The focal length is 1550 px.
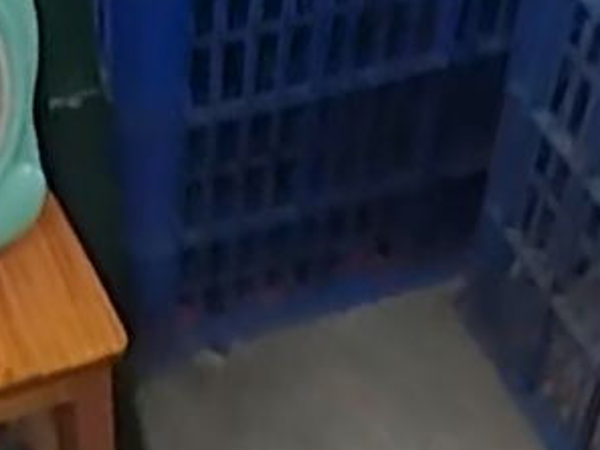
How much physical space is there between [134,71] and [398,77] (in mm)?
225

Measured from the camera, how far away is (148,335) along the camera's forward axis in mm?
1377

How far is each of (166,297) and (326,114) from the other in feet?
0.772

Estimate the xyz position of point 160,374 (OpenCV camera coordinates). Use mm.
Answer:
(-124, 133, 1378)

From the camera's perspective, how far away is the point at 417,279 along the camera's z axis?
146.8 centimetres

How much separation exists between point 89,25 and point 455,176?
1.257ft

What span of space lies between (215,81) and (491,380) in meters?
0.399

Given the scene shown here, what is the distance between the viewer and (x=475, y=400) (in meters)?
1.395

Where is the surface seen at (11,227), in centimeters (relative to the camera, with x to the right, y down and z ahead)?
(-17.4, 0.1, 92.6)

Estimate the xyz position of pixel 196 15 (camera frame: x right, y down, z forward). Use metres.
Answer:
(-0.076, -0.156, 1.148)

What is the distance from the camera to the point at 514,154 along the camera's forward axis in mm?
1367

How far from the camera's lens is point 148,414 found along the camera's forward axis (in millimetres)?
1343

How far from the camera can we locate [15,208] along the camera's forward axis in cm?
92.4

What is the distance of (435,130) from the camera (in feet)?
4.391

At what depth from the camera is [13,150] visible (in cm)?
91.5

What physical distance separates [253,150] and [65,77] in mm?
179

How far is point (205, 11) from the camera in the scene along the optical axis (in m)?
1.150
